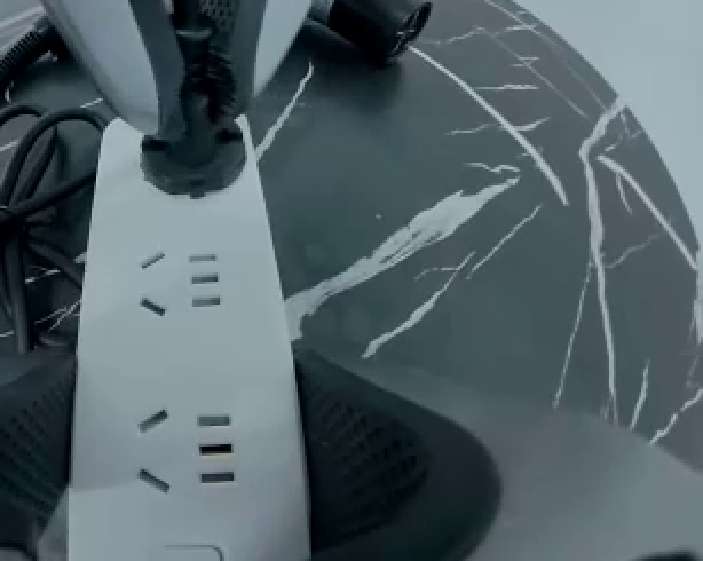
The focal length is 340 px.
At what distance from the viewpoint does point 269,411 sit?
8.6 centimetres

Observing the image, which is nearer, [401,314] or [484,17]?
[401,314]

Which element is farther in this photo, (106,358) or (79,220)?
(79,220)

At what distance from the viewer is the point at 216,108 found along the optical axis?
2.95 inches

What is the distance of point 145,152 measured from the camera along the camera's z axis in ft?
0.28

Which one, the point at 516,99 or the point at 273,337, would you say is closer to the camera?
the point at 273,337

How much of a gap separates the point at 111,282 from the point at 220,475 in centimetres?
5.8

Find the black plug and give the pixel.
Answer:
(188, 143)

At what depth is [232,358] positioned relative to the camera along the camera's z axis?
3.46 inches

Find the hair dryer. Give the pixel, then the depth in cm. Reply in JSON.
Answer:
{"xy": [381, 12], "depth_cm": 16.1}

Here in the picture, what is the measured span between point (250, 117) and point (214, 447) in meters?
0.14

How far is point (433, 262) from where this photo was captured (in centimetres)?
15.0

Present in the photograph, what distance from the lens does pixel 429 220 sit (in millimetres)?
157

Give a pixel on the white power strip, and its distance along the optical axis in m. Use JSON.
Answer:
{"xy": [184, 365], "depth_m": 0.083}

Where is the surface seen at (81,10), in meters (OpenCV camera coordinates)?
(-0.044, -0.047, 0.035)

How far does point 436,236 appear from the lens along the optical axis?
0.15 m

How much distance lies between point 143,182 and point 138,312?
41mm

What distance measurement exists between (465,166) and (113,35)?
170 millimetres

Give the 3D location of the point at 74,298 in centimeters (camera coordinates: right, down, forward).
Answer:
(-9.3, 1.2, 9.7)

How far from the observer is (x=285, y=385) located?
0.09 meters
